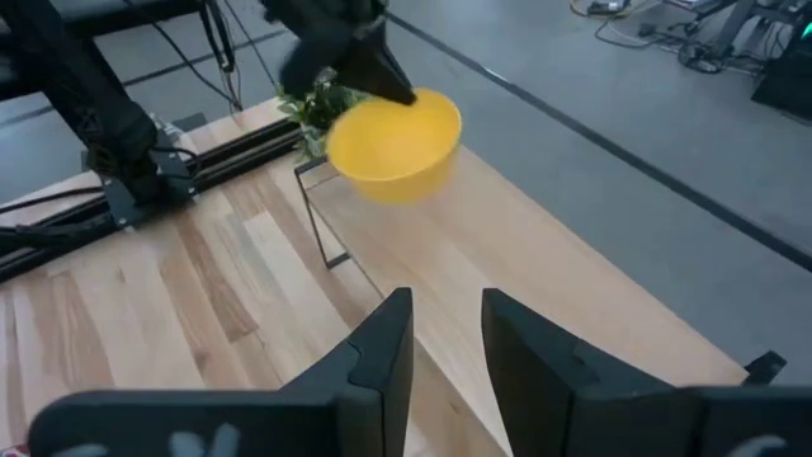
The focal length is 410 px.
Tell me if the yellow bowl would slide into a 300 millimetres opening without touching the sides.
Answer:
yep
